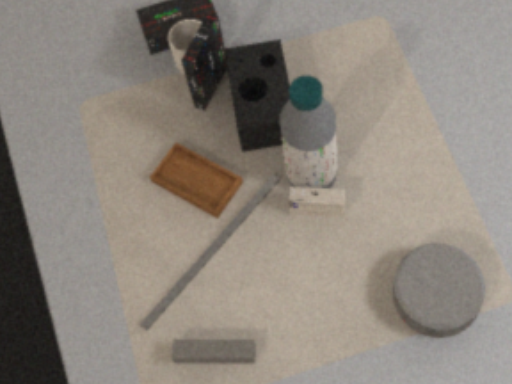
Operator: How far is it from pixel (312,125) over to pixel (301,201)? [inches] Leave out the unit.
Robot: 4
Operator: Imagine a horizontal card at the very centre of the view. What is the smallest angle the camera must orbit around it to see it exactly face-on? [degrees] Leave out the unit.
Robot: 26
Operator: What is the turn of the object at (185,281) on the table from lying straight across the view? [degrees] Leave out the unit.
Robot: 50
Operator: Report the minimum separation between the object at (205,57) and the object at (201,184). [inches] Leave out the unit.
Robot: 2
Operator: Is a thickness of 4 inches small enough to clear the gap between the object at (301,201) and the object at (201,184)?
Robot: No
